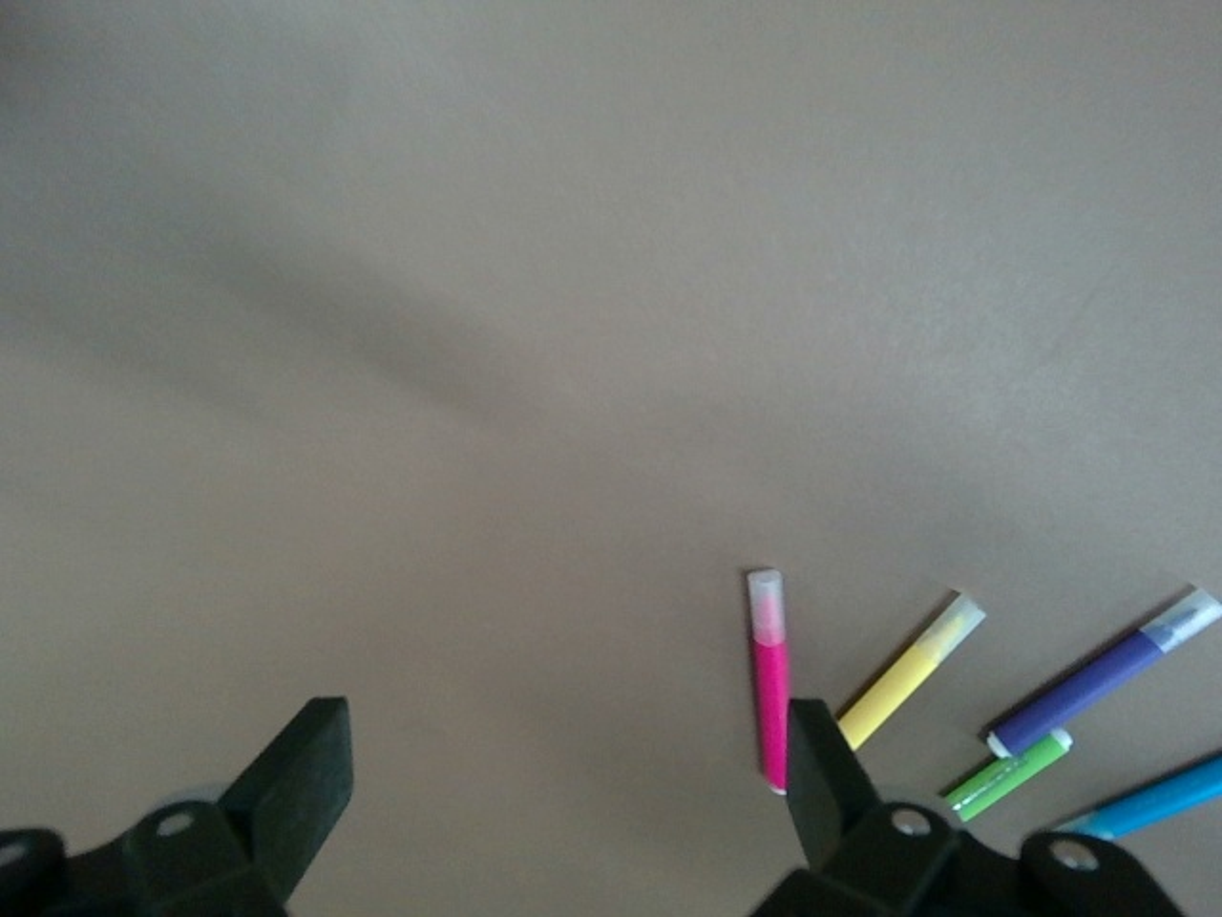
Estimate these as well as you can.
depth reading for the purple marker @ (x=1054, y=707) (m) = 0.380
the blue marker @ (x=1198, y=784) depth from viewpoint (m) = 0.394
